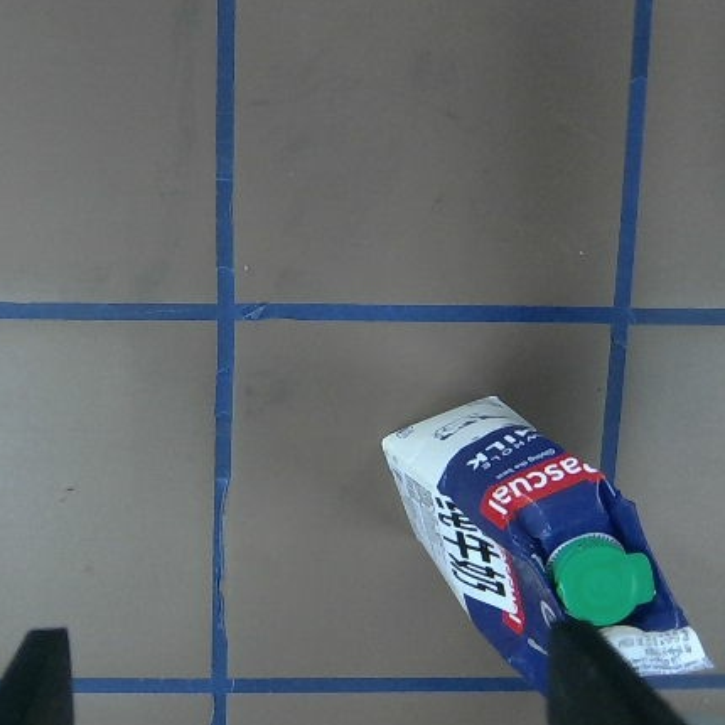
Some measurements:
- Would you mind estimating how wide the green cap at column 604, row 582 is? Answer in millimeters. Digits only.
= 35
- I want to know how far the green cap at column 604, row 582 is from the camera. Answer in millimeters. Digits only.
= 292
